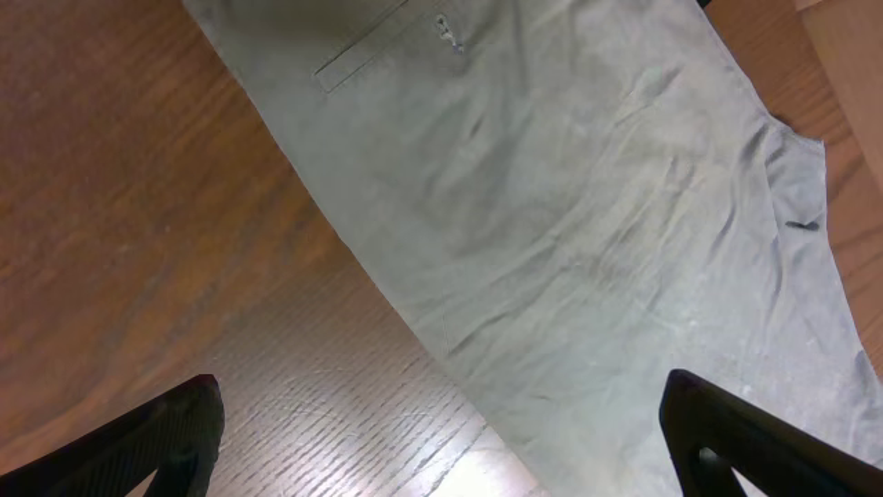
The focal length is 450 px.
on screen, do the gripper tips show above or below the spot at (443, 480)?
Above
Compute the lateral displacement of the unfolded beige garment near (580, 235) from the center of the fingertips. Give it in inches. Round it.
Right 3 inches
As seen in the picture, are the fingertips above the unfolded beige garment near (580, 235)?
No
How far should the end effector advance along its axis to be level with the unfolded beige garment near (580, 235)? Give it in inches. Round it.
About 7 inches
